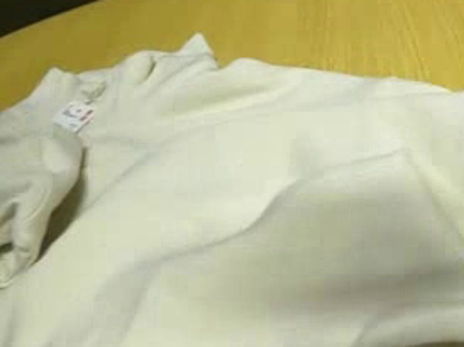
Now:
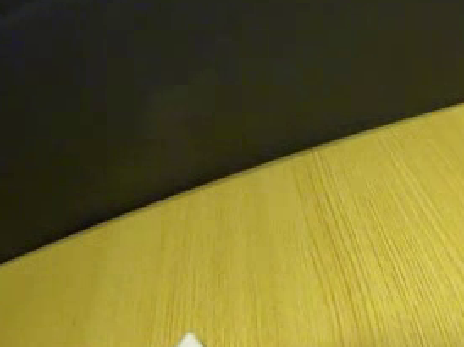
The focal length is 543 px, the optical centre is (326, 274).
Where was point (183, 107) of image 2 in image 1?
out of view
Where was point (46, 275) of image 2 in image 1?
[94, 22]
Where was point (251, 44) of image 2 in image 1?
out of view
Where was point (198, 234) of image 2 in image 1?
out of view
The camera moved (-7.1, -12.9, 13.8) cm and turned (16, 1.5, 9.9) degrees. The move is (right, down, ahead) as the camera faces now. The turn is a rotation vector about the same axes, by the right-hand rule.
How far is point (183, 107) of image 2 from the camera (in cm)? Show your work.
Same point in image 1: out of view, so can't triangulate
Depth ≈ 43.4 cm
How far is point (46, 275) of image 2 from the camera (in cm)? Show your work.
Same point in image 1: (94, 22)
Lens distortion: too large to triangulate
Depth ≈ 46.3 cm
